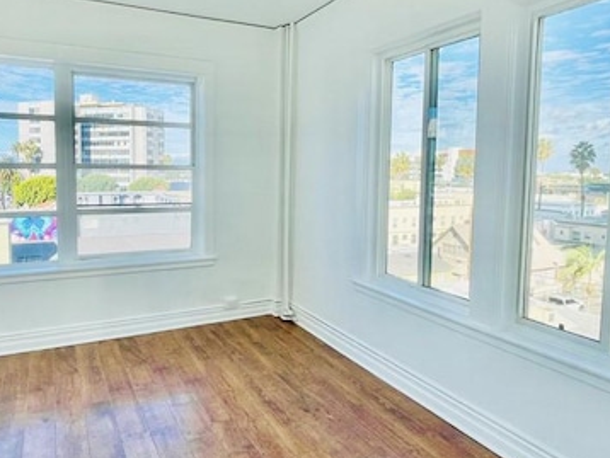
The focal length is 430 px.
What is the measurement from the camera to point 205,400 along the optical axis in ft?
8.34

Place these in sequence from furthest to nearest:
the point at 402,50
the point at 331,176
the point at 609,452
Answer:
the point at 331,176, the point at 402,50, the point at 609,452

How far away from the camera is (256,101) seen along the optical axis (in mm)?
3731

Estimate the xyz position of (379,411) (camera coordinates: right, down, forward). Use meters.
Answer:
(0.39, 1.00, 2.56)

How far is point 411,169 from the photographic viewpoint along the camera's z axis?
2.83m

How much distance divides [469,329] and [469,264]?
0.33 m

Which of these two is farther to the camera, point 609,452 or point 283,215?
point 283,215

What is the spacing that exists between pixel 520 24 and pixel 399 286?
1632 millimetres

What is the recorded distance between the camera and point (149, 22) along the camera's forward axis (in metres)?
3.18

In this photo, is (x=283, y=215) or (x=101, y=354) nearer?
(x=101, y=354)

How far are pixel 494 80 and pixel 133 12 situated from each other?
2.60 m

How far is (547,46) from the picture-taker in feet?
6.70

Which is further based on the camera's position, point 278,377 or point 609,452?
point 278,377

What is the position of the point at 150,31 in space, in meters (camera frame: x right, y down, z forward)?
(-1.22, -1.56, 3.19)

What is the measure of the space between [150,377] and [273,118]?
91.5 inches

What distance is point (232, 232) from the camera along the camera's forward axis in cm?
380

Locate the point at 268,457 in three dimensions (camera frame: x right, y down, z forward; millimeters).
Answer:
(-185, 1047, 2096)

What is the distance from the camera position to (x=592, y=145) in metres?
1.93

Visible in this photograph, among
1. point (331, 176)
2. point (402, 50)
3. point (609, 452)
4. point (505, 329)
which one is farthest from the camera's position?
point (331, 176)

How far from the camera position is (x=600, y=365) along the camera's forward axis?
191 centimetres

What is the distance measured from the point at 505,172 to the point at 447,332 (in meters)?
0.92

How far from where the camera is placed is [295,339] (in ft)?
11.5

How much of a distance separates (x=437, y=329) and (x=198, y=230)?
2.07 metres
